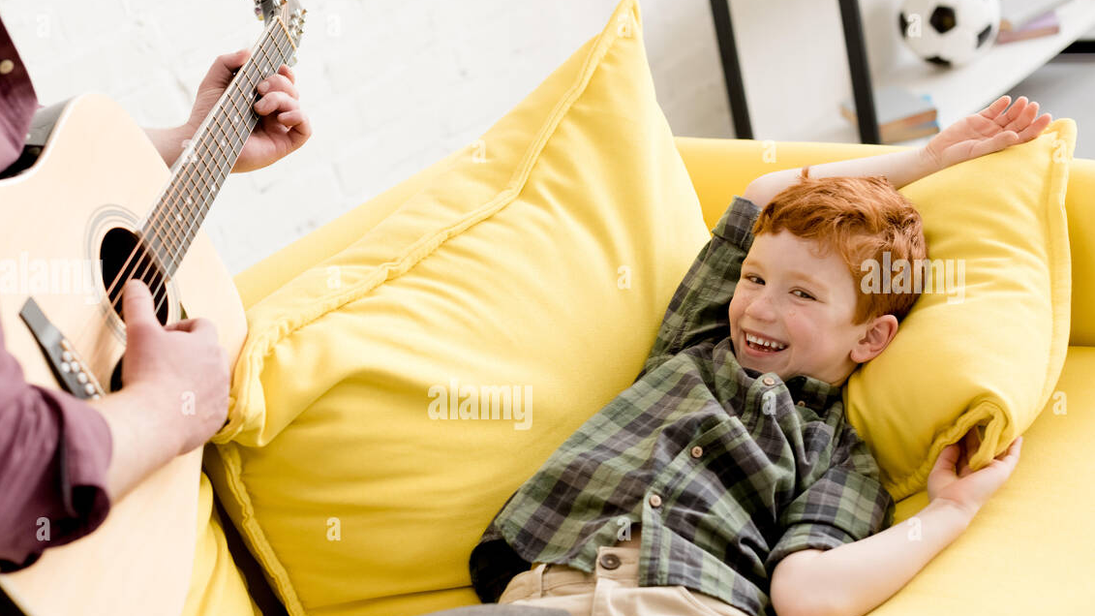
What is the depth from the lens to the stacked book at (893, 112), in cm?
276.0
